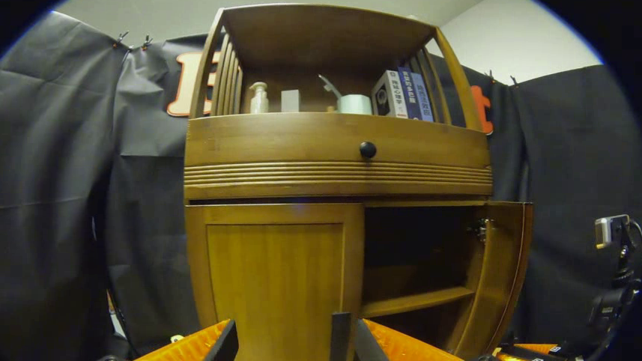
<question>Would the point at (391, 245) be farther from the viewpoint than the point at (482, 147)?</question>
<answer>Yes</answer>
<question>How far is the point at (375, 111) beyond the point at (424, 149) as seen from the camera in meters?</question>
<answer>0.361 m</answer>
<question>How far away does the point at (259, 253) sit from the point where this was shot in meters?</question>
<answer>0.317 m</answer>
<question>please estimate depth for the point at (220, 127)
I need it in meters.</question>
<answer>0.334 m</answer>
<question>Estimate depth: the point at (186, 323). I need it in meters.</question>
<answer>0.564 m</answer>
<question>Distance of the point at (424, 149) relative to the point at (220, 127) in meters?</question>
<answer>0.318 m</answer>
